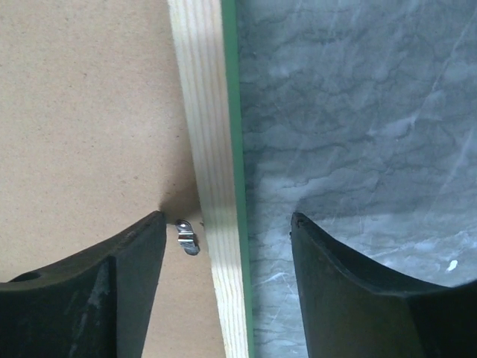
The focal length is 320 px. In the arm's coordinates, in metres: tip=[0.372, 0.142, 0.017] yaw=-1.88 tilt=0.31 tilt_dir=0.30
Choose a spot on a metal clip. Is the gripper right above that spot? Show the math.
Metal clip: at (186, 235)
Going straight down, the gripper lands at: (227, 218)
Error right in the image ≈ -0.022 m
Error up in the image ≈ -0.016 m
Image right, in the arm's axes = (cos(yaw), sin(yaw)) = (cos(-1.88), sin(-1.88)) = (-0.304, -0.953)
Image up, in the arm's axes = (-sin(yaw), cos(yaw)) = (0.953, -0.304)
Move = error right × image right + error up × image up = -0.022 × (-0.304, -0.953) + (-0.016) × (0.953, -0.304) = (-0.009, 0.026) m
Goal = tip + move = (0.372, 0.142) + (-0.009, 0.026) = (0.363, 0.168) m
Length of the move = √((-0.009)² + 0.026²) = 0.028 m
Lined up (within 0.02 m)? 0.028 ≥ 0.02, so no
